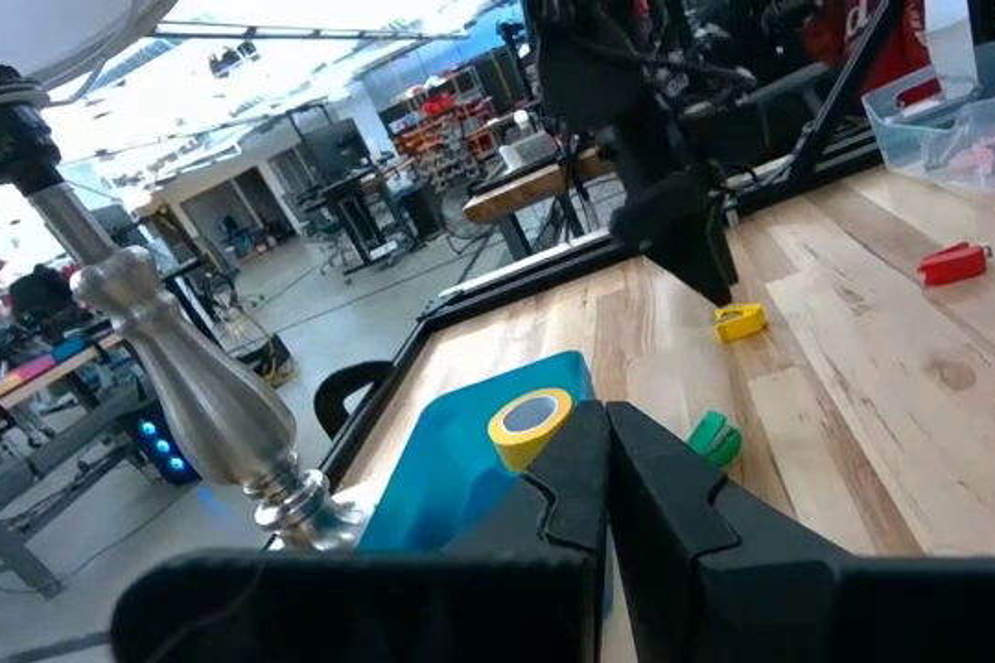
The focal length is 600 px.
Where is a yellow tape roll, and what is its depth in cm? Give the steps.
Location: (524, 424)
Edges: (498, 452), (561, 390)
Size in the image = √((561 - 498)² + (452 - 390)²) = 88 px
Physical size ≈ 6.1 cm
Depth = focal length × physical size / size in the image = 600 × 6.1 / 88 = 41.6 cm
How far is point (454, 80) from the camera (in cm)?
463.3
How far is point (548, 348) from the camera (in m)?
0.611
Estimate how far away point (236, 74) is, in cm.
448.8
